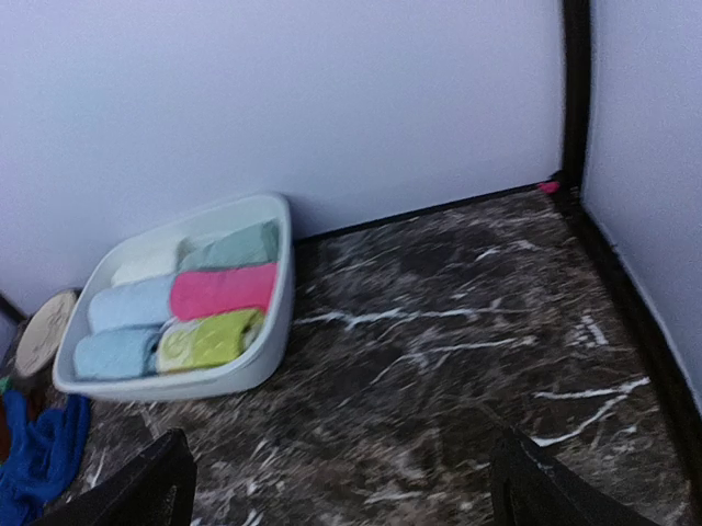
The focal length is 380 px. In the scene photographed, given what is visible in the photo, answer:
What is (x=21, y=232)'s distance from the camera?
53.5 centimetres

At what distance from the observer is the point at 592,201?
1.479 feet

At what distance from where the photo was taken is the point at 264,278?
1.320 ft

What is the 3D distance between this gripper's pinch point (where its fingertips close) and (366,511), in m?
0.239

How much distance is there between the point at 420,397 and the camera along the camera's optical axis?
0.331 m

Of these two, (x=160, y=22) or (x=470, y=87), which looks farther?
(x=470, y=87)

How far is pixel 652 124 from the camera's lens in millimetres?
275

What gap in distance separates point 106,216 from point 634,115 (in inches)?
29.03

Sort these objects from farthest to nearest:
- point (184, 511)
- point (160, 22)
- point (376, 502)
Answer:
point (160, 22)
point (376, 502)
point (184, 511)

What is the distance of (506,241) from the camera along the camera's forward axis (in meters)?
0.421

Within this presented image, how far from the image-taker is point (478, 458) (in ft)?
0.899

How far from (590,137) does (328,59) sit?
1.165 ft

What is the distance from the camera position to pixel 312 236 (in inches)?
22.14

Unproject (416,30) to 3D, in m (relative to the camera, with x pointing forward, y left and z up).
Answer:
(0.358, -0.084, 0.260)

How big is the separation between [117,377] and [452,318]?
387 millimetres

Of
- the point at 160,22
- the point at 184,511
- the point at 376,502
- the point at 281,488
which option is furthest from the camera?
the point at 160,22

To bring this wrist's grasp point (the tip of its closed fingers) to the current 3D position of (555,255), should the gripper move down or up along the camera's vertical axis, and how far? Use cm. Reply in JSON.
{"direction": "up", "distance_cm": 6.1}

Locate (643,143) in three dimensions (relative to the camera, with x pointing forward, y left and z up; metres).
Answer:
(0.300, -0.326, 0.130)

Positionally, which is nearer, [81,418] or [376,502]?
[376,502]

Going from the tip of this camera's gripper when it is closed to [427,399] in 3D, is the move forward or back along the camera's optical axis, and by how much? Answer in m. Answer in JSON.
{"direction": "forward", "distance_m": 0.233}

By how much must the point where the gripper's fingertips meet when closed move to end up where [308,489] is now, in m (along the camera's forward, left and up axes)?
(0.204, 0.030, -0.152)

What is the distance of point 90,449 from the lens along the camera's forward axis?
384 mm

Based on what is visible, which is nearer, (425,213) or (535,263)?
(535,263)

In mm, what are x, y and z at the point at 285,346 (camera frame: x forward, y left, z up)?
(417, 63, -94)

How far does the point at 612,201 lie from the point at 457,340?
0.285m

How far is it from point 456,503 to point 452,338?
16.3 centimetres

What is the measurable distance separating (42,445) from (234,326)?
0.388m
